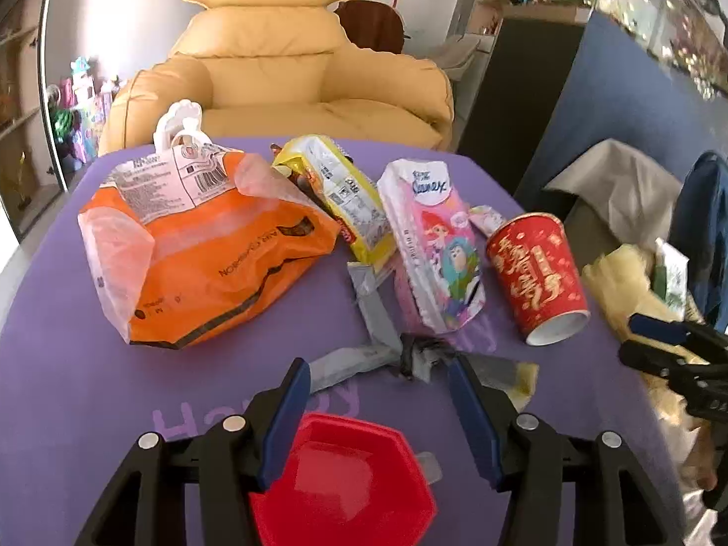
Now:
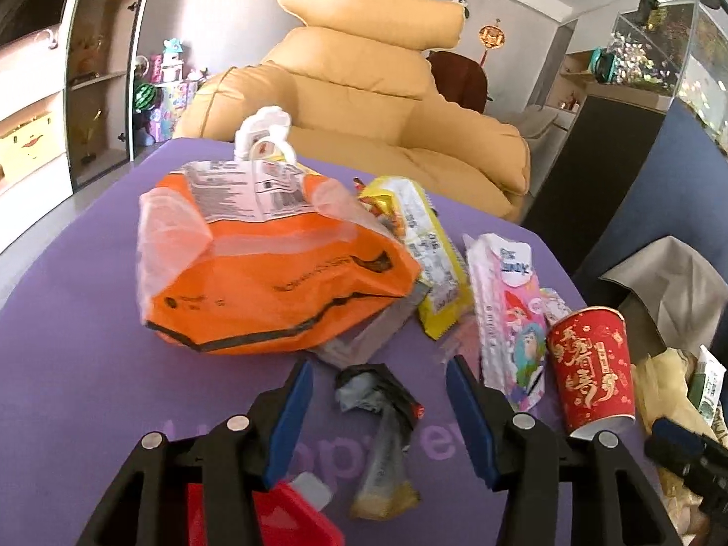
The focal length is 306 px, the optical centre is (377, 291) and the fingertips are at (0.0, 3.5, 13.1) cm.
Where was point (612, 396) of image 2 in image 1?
[558, 295]
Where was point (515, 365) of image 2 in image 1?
[445, 280]
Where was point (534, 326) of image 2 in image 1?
[460, 240]
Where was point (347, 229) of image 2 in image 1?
[269, 202]
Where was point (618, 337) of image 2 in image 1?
[555, 239]
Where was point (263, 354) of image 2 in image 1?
[222, 333]
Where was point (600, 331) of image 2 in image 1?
[535, 235]
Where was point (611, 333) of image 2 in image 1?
[546, 235]
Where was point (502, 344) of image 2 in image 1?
[426, 262]
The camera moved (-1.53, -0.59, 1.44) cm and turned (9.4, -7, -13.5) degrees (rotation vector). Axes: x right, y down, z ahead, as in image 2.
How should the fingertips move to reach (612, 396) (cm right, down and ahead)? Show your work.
Match in image 1: (558, 295)
Lens distortion: too large to triangulate
Depth by eye ≈ 14.1 cm
Right of the camera ≈ 14.8 cm
Down from the camera ≈ 6.6 cm
From the fingertips = (right, down, depth) − fingertips = (14.8, 6.6, 14.1) − (0.0, 3.5, 13.1) = (14.8, 3.1, 1.0) cm
Would the fingertips close on that exact spot? no
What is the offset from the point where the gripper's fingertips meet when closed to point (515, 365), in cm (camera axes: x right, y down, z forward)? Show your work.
Match in image 1: (445, 280)
Lens distortion: too large to triangulate
Depth by eye ≈ 16.4 cm
Right of the camera ≈ 8.1 cm
Down from the camera ≈ 4.4 cm
From the fingertips = (right, down, depth) − fingertips = (8.1, 4.4, 16.4) − (0.0, 3.5, 13.1) = (8.1, 0.9, 3.3) cm
Would the fingertips close on that exact spot? no
